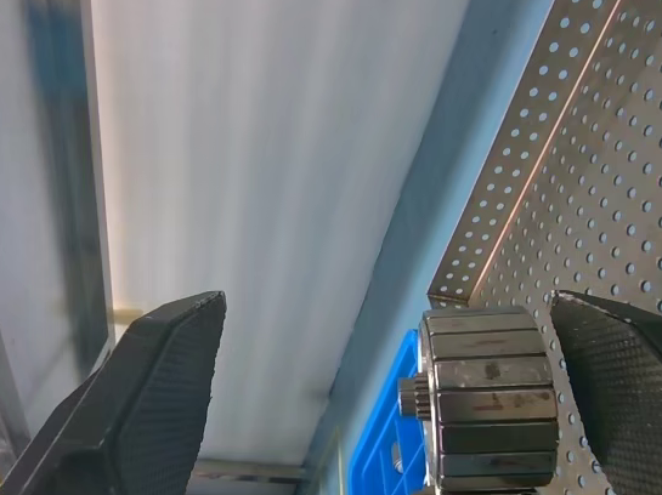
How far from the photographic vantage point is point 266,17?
0.662 meters

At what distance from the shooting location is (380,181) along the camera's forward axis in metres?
0.846

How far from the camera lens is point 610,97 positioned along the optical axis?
0.311m

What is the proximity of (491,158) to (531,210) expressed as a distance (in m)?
0.054

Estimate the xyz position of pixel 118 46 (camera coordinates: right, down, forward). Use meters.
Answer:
(-0.298, -0.282, 0.671)

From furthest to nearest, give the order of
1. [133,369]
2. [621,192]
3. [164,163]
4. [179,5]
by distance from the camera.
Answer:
1. [164,163]
2. [179,5]
3. [621,192]
4. [133,369]

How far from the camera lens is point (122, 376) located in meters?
0.065

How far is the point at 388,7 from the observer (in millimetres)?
665

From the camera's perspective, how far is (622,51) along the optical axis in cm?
30.9

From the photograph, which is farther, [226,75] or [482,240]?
[226,75]

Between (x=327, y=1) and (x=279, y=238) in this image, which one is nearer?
(x=327, y=1)

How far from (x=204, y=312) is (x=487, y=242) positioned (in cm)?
39.1

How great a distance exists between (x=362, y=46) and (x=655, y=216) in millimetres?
533

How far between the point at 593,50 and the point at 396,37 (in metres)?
0.405

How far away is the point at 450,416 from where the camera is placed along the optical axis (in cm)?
8.7

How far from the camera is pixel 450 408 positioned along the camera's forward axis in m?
0.088

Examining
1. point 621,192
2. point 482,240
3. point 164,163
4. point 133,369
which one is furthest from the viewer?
point 164,163

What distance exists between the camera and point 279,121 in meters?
0.761

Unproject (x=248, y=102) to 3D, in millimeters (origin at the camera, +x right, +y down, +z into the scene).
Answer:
(-126, -222, 737)

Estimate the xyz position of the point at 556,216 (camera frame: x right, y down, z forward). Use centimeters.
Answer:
(16.5, -2.3, 35.2)

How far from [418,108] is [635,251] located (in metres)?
0.548

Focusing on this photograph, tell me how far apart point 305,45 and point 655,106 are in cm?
51.8

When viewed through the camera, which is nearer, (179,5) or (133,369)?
(133,369)
